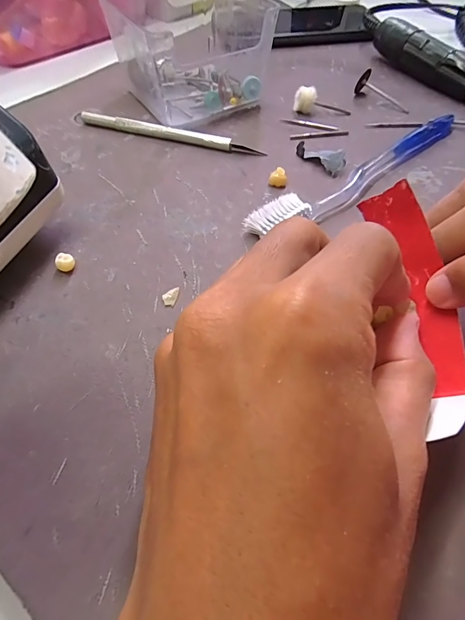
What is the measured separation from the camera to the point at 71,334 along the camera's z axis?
0.16 m

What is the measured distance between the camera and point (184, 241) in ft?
0.64

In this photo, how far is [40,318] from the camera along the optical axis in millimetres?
164

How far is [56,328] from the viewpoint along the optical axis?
0.16 metres

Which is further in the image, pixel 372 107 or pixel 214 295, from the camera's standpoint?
pixel 372 107

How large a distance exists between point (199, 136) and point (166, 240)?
96 mm

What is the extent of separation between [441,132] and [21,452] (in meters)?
0.32

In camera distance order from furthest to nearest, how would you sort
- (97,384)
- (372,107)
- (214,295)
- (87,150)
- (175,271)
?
(372,107) → (87,150) → (175,271) → (97,384) → (214,295)

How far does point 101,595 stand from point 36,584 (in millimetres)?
20

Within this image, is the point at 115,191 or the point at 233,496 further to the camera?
the point at 115,191

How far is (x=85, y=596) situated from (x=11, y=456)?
2.16 inches

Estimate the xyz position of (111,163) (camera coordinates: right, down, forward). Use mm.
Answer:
(-81, -98, 234)

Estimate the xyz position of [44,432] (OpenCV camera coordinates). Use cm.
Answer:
(-7.3, 4.8, 13.5)

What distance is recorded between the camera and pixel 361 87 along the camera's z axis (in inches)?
11.19

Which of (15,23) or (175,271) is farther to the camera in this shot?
(15,23)

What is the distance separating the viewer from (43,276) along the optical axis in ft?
0.59

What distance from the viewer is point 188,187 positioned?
0.720 feet

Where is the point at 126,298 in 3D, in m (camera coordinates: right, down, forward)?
(-0.052, -0.006, 0.171)

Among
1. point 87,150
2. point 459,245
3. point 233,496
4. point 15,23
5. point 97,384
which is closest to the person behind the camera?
point 233,496

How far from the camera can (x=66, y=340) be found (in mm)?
158

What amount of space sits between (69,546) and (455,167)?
293 millimetres

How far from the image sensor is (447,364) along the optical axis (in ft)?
0.40
